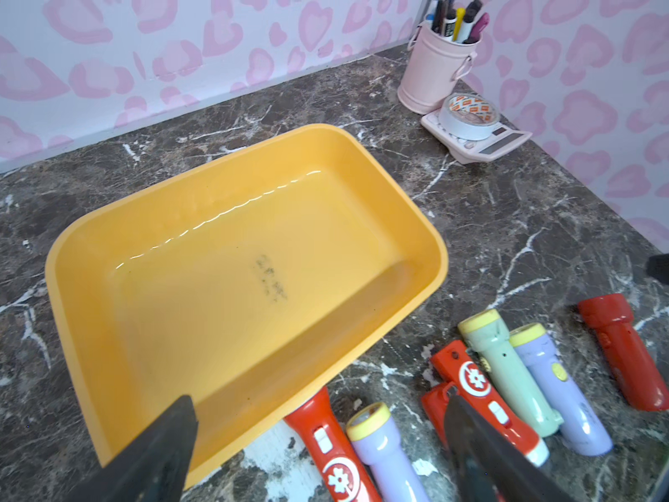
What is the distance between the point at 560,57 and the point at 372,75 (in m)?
0.325

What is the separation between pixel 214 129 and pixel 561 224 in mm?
560

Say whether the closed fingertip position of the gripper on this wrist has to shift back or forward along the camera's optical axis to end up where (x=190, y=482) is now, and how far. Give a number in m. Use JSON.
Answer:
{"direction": "forward", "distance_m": 0.098}

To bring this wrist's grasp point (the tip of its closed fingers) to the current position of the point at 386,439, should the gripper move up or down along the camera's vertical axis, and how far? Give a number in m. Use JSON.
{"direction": "down", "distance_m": 0.106}

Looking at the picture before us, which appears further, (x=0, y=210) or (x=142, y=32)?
(x=142, y=32)

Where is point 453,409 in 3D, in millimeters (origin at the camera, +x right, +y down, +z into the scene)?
(38, 48, 94)

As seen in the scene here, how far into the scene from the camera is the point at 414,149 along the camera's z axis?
1.572ft

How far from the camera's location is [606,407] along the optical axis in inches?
13.60

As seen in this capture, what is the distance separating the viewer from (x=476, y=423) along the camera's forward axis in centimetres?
8.2

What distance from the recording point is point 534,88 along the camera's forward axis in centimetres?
55.7

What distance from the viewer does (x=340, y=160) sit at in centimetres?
39.1

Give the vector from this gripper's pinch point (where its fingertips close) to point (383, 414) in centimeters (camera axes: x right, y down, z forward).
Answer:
(4.8, 8.8, 16.2)

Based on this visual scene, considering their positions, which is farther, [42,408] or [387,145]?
[387,145]

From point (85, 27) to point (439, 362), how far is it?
21.91 inches

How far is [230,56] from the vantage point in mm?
454

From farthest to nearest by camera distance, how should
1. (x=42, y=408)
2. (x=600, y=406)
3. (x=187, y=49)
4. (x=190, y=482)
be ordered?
(x=187, y=49) → (x=600, y=406) → (x=42, y=408) → (x=190, y=482)

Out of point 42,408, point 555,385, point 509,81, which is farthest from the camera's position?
point 509,81

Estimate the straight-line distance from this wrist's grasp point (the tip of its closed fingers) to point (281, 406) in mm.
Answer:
146

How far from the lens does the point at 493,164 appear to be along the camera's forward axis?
49.4cm

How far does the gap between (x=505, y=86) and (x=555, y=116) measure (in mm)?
110

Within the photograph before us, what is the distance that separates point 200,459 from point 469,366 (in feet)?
0.876

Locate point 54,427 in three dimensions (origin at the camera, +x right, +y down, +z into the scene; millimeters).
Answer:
(-258, 152, 246)

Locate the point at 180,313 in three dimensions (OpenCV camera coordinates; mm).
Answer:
(-171, 64, 303)

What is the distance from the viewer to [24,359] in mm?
264

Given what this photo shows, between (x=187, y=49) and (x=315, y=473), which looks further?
(x=187, y=49)

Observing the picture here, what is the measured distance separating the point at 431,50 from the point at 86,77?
1.619 ft

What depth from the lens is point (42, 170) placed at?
35.4cm
